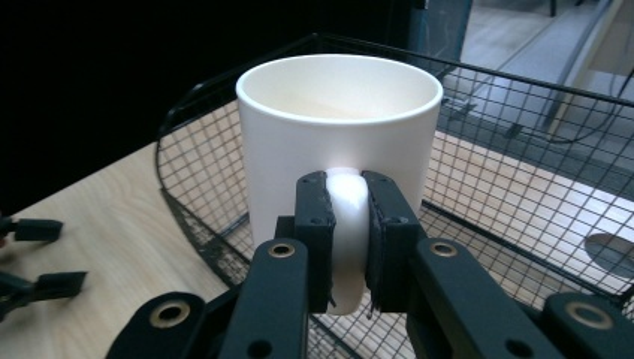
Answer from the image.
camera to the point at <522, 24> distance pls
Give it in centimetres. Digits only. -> 205.8
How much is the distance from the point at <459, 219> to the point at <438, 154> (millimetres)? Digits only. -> 116
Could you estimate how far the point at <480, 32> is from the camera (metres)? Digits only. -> 2.037
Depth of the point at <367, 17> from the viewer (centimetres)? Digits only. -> 116.1
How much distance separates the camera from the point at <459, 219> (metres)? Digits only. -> 0.337
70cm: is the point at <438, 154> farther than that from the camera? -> No
